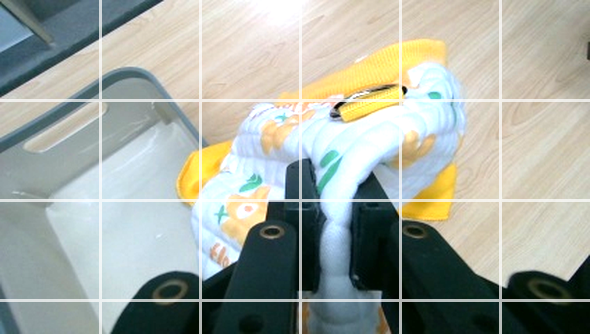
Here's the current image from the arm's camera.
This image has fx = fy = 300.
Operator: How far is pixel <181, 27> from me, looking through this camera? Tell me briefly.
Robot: About 425 mm.
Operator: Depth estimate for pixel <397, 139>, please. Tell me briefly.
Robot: Close to 93 mm.
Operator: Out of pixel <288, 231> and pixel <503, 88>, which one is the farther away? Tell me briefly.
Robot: Farther: pixel <503, 88>
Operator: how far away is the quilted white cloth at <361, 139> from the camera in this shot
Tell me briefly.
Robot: I'd estimate 92 mm.
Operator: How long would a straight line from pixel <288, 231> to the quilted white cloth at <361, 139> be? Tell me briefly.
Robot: 38 mm or so.
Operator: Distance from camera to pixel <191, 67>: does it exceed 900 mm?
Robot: no
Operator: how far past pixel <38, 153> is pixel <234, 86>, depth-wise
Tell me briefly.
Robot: Something like 87 mm.
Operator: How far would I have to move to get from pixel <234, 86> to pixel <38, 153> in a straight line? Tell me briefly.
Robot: roughly 216 mm
